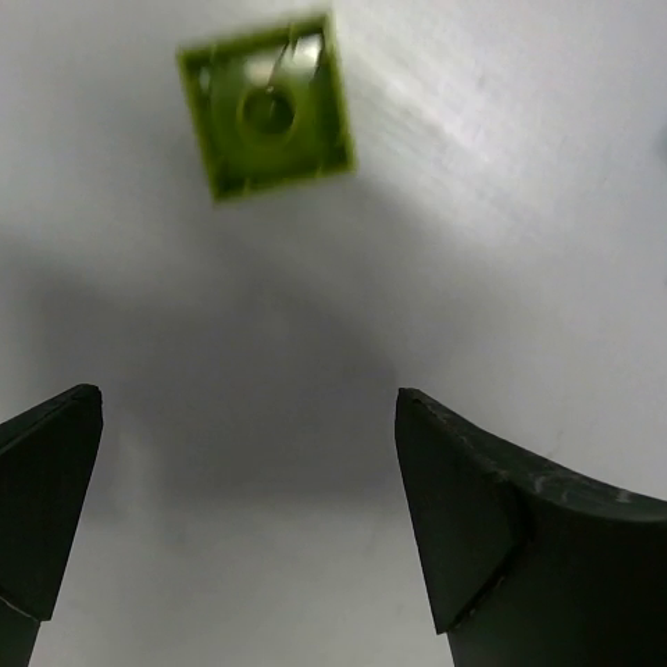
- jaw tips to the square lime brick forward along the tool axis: 44mm
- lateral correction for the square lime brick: right 5mm
